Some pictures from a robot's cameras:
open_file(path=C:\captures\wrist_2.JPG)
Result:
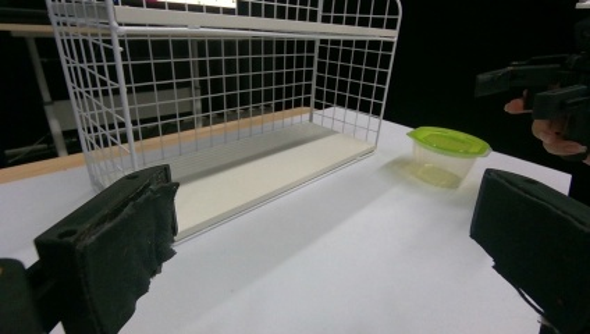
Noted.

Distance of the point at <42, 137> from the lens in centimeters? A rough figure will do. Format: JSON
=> {"answer_cm": 167}
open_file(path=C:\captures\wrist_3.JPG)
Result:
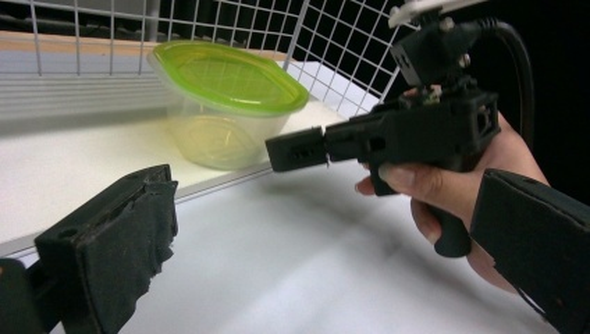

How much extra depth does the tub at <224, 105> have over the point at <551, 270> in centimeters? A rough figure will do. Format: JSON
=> {"answer_cm": 11}
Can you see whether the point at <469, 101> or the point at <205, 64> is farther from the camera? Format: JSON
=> {"answer": "point at <205, 64>"}
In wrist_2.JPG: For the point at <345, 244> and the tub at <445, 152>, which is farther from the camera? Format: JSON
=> {"answer": "tub at <445, 152>"}
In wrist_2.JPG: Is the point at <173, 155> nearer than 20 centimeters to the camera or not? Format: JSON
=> {"answer": false}
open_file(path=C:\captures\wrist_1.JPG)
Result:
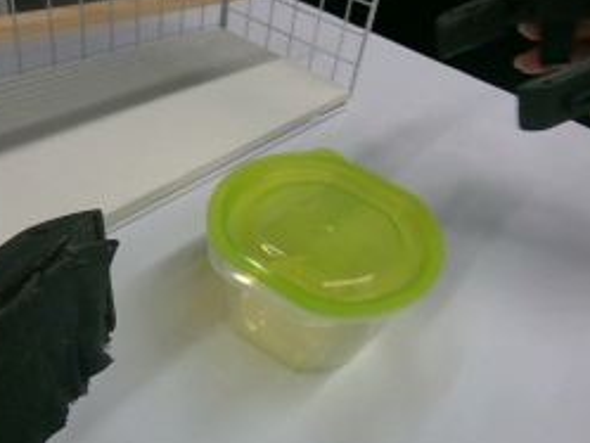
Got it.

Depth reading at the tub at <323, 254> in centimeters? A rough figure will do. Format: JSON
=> {"answer_cm": 23}
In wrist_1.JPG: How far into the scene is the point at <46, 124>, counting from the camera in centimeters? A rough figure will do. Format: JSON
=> {"answer_cm": 32}
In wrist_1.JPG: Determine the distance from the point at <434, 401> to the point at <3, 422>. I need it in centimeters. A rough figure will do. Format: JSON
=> {"answer_cm": 21}
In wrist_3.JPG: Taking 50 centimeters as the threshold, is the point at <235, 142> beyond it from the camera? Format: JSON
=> {"answer": false}
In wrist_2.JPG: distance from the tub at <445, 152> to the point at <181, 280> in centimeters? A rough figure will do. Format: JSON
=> {"answer_cm": 35}
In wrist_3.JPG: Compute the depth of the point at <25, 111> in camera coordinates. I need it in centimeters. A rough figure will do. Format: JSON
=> {"answer_cm": 20}
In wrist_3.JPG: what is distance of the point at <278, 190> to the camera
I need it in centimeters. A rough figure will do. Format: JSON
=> {"answer_cm": 25}
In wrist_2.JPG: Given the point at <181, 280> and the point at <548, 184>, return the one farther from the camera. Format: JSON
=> {"answer": "point at <548, 184>"}
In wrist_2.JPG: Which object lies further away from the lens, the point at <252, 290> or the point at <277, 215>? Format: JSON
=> {"answer": "point at <277, 215>"}
